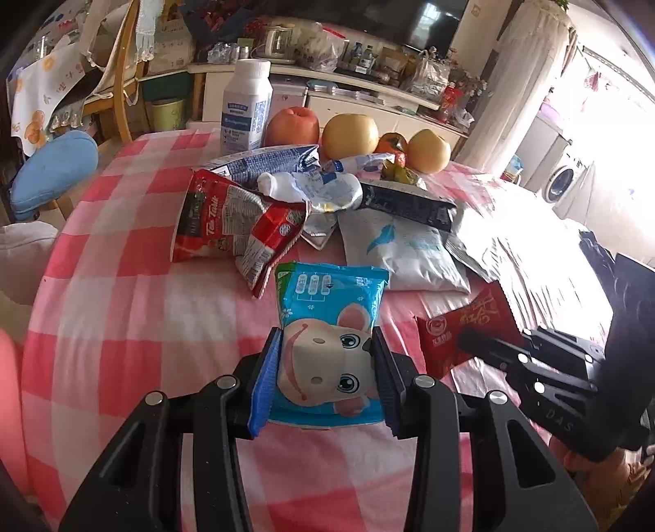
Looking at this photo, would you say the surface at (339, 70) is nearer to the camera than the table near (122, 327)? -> Nope.
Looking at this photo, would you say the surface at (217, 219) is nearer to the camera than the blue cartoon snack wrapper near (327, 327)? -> Nope.
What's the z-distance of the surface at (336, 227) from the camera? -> 244 mm.
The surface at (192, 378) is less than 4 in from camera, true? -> Nope.
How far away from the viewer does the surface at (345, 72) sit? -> 1057 mm.
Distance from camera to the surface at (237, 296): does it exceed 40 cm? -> Nope.
